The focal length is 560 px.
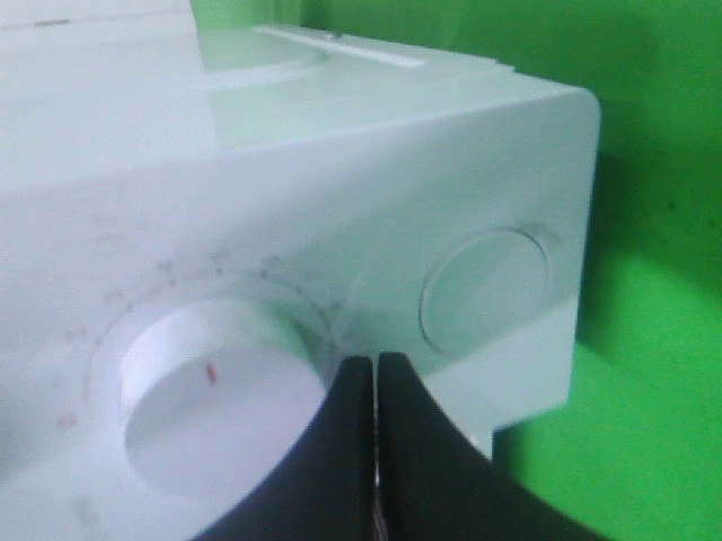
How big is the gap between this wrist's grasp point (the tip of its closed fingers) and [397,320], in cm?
1.8

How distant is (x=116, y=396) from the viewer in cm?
10.4

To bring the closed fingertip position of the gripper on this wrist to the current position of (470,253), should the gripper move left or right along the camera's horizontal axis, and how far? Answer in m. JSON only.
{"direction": "right", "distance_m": 0.023}

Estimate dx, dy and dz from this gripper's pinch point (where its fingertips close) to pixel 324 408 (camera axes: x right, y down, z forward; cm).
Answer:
(-0.6, -0.5, -2.8)

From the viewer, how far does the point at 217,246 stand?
0.10 m

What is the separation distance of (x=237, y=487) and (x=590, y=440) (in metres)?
0.12

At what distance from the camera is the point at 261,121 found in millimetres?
113

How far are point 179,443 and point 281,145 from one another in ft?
0.18

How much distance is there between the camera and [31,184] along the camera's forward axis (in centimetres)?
8.7

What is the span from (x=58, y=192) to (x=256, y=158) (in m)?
0.03

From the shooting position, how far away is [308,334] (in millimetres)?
114

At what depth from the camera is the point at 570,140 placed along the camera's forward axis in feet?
0.39

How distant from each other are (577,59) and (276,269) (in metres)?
0.10

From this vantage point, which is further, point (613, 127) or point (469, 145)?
point (613, 127)

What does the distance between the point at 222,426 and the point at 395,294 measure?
0.04 meters

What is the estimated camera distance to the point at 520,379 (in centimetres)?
14.3

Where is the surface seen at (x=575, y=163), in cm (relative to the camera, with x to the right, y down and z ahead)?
(4.6, -1.8, 12.1)

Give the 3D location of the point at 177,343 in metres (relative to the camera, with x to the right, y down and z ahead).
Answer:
(-0.031, 0.016, 0.095)

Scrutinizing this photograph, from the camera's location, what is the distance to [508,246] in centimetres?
12.3

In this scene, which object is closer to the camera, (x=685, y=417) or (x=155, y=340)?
(x=155, y=340)

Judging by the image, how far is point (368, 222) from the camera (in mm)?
109

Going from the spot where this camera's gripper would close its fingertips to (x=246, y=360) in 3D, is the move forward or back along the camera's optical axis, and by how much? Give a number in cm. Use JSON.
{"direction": "back", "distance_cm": 2.6}

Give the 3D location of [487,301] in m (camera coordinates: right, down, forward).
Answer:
(0.029, 0.012, 0.128)

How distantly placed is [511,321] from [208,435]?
0.239ft

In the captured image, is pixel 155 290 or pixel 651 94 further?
pixel 651 94
